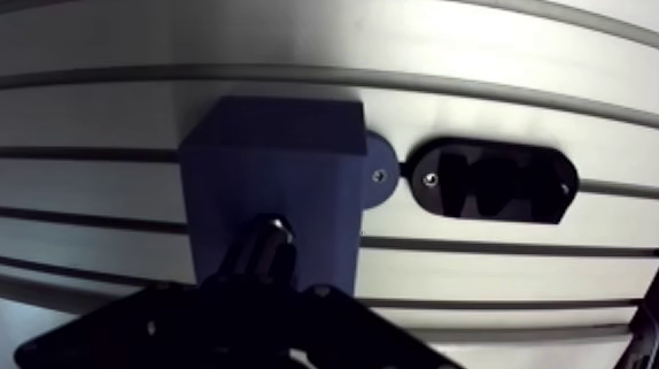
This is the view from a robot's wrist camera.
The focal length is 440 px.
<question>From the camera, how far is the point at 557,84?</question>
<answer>Approx. 21.5 cm.</answer>
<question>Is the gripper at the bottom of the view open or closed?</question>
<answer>It's too dark at the bottom of the photo to tell for sure whether the gripper is open or closed.</answer>
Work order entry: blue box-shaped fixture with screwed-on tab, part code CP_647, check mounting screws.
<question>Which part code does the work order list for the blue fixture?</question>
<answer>The work order lists the part code CP_647.</answer>
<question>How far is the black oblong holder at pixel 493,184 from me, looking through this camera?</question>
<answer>Approx. 20.9 cm.</answer>
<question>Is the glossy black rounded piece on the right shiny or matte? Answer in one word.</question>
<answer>Shiny</answer>
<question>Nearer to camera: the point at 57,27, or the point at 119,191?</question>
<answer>The point at 57,27.</answer>
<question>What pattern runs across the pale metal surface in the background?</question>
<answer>Long parallel grooves</answer>
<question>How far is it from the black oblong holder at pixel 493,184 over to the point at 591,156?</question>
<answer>Approx. 8.3 cm.</answer>
